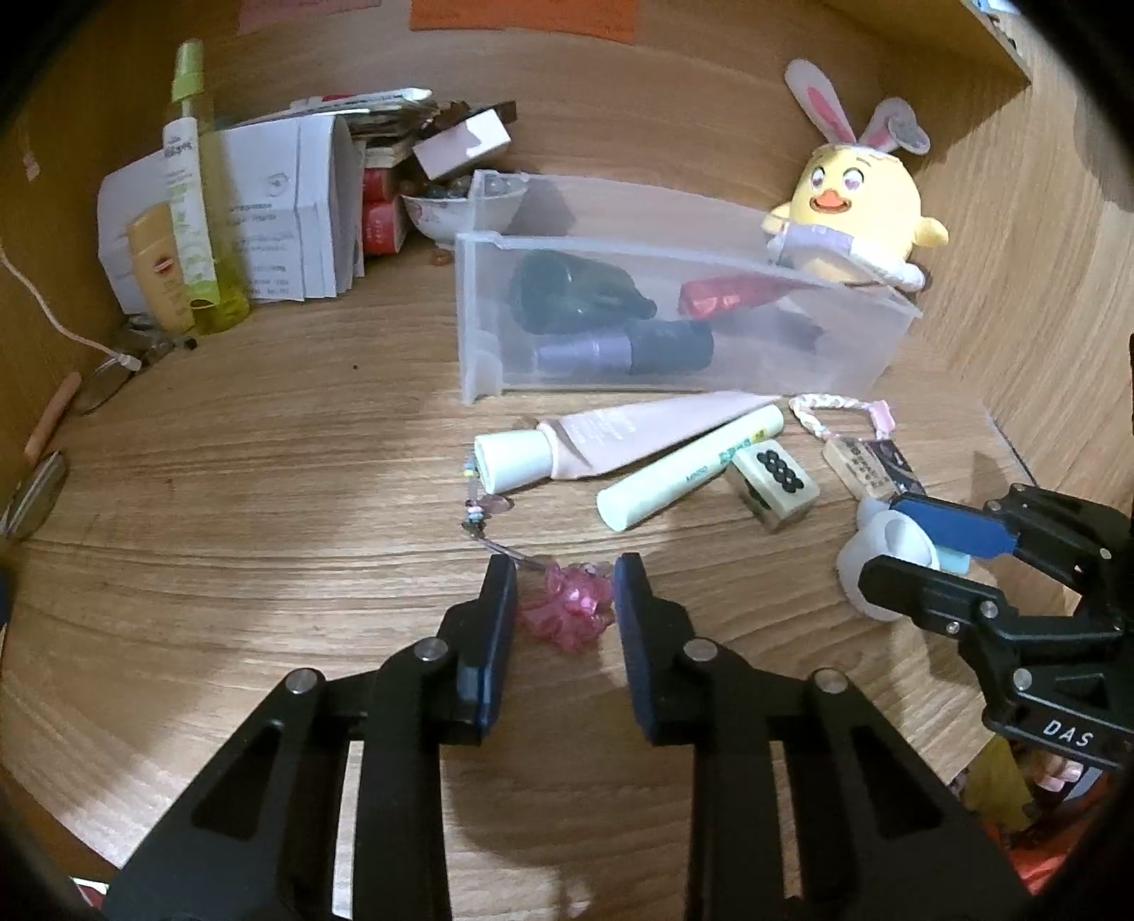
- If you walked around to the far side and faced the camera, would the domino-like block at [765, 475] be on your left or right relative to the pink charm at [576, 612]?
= left
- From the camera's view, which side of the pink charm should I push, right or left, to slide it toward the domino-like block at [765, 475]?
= left
